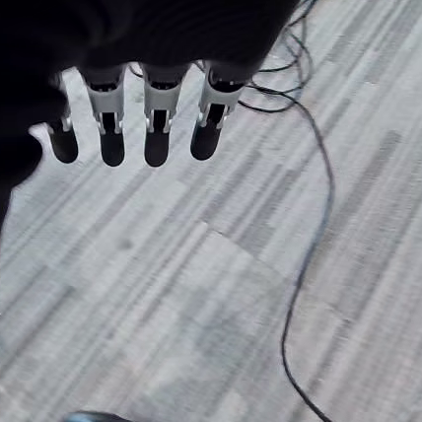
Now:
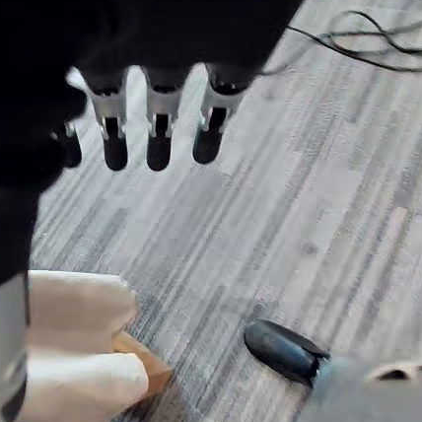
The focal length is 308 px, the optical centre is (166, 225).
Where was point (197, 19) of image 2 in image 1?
on the gripper
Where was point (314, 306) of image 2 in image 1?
on the gripper
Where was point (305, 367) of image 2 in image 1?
on the gripper
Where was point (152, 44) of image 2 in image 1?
on the gripper
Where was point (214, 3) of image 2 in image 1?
on the gripper
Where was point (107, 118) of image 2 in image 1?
on the gripper
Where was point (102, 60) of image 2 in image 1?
on the gripper
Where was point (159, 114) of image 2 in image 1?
on the gripper
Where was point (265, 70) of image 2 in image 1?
on the gripper
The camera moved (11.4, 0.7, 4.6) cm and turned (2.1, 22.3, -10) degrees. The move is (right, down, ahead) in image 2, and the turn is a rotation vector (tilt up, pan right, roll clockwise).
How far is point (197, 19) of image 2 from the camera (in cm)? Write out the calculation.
Match in image 1: it moves with the camera, so can't triangulate
Estimated depth ≈ 6.3 cm
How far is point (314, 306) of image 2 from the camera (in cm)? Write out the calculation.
Match in image 1: it moves with the camera, so can't triangulate
Estimated depth ≈ 7.3 cm
